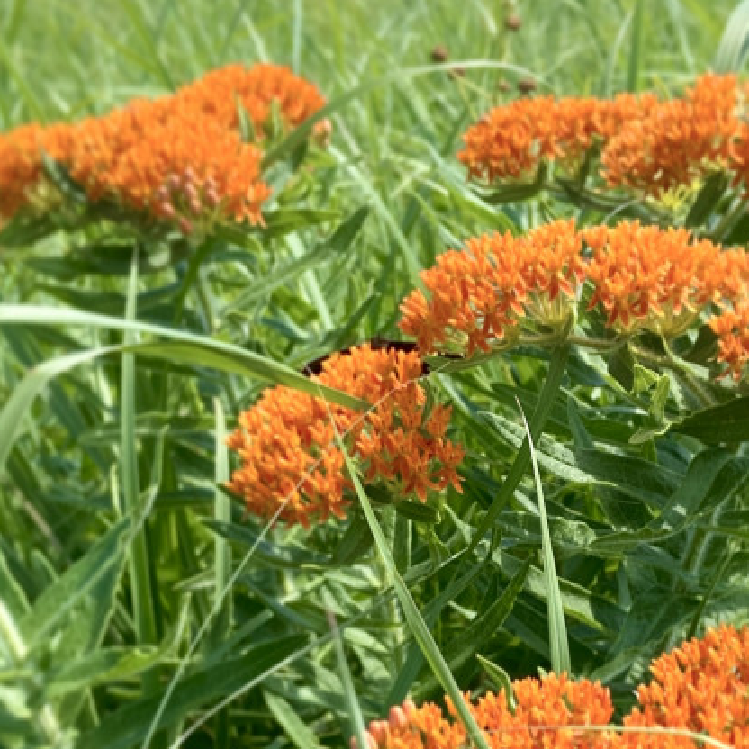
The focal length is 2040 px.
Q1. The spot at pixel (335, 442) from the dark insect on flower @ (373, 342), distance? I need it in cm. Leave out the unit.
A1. 5.5

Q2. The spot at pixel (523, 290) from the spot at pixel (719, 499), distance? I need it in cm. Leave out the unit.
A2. 5.4

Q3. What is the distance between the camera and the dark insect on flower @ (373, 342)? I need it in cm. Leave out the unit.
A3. 42.2

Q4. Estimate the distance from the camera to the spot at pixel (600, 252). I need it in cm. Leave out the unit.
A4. 38.3

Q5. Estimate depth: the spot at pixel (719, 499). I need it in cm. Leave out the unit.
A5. 38.3

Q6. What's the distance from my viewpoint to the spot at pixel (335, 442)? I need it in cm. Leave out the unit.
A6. 37.2

